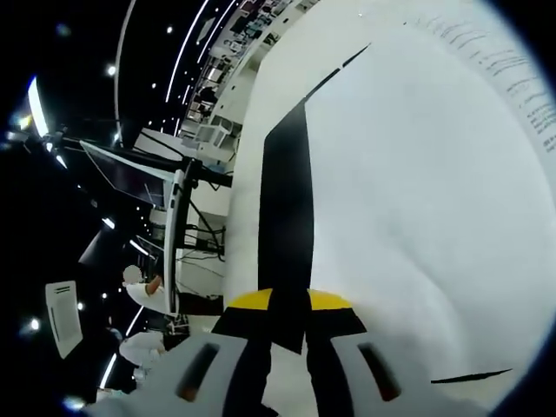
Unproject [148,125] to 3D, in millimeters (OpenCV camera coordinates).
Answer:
(-3647, -2326, 3485)

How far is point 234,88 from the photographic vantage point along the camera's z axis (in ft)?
6.184

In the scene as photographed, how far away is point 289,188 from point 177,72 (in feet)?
19.092

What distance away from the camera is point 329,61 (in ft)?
0.655

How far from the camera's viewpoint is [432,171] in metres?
0.081

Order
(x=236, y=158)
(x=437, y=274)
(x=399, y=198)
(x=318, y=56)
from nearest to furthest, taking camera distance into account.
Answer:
(x=437, y=274)
(x=399, y=198)
(x=318, y=56)
(x=236, y=158)

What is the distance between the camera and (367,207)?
12.1 cm

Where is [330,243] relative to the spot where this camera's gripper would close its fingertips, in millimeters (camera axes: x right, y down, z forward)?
(32, -37, 18)

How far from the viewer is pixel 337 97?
16.9cm

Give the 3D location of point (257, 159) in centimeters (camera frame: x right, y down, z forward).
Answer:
(-5.1, -9.8, 32.7)

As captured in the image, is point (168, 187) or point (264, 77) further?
point (264, 77)

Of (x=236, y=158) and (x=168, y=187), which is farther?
(x=236, y=158)

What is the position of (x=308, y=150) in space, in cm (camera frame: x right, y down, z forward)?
(2.6, -6.9, 19.7)

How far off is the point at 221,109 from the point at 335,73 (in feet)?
8.437

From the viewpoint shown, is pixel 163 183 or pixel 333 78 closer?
pixel 333 78

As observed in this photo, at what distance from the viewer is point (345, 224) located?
13.5 centimetres

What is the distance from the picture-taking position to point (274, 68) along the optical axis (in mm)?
431

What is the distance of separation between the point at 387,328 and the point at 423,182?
92mm

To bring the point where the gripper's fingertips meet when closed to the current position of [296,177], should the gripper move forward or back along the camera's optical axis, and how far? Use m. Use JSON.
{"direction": "forward", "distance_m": 0.082}

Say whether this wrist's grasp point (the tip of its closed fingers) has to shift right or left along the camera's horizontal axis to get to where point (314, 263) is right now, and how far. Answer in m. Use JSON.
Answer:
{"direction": "right", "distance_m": 0.021}

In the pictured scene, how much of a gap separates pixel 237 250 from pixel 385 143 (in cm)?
28.3

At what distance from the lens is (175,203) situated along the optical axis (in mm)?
279

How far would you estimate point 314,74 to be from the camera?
0.751 ft

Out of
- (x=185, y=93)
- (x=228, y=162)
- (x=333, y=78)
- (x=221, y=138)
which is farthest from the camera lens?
(x=185, y=93)

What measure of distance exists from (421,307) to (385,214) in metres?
0.064

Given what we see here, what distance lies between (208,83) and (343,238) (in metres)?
5.831

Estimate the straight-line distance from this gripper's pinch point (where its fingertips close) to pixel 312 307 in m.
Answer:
0.042
